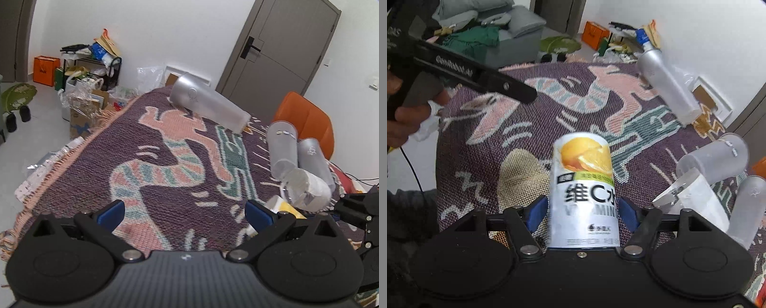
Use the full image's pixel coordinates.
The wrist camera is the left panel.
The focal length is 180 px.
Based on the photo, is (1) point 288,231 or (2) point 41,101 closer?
(1) point 288,231

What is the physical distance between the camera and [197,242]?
180mm

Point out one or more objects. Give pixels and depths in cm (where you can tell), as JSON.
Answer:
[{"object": "long frosted tumbler", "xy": [208, 105], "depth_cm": 40.3}, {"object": "patterned cloth", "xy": [163, 165], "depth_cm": 25.6}, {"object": "clear cup", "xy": [306, 187]}]

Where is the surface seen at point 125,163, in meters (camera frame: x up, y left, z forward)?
(-0.012, 0.084, 0.231)

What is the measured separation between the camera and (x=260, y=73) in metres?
1.555

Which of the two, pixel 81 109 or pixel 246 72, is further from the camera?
pixel 246 72

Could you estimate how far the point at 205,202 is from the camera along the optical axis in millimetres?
229

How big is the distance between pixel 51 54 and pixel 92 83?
1061 millimetres

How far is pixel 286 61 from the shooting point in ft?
4.723

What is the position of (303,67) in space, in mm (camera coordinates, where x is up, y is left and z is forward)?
(880, -1164, 1439)

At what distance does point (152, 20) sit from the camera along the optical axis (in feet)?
4.457

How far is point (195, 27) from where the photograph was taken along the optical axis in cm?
138.8

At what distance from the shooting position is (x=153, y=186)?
0.222 meters

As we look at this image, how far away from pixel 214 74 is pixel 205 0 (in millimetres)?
752

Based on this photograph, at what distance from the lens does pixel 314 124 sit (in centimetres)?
84.4

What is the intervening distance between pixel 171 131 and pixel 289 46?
1.745 meters

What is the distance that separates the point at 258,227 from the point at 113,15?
2.032 meters
